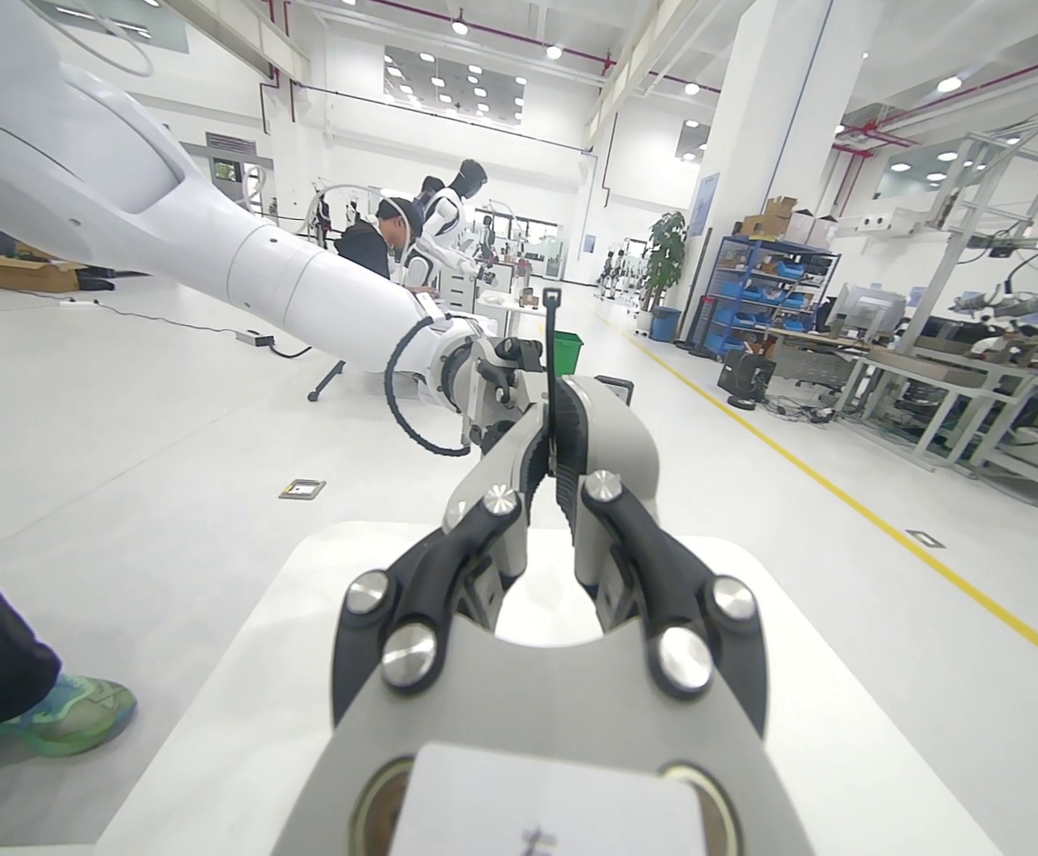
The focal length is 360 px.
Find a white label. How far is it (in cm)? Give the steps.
Pixel: (551, 802)
Edges: (404, 800), (698, 800)
Span in the image = 698 − 404 = 294 px
Real span ≈ 3.4 cm
Depth = focal length × real span ÷ span in the image = 360 × 3.4 ÷ 294 = 4.2 cm
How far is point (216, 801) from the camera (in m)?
0.221
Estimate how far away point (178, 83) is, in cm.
477.4
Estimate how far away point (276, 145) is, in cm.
554.7
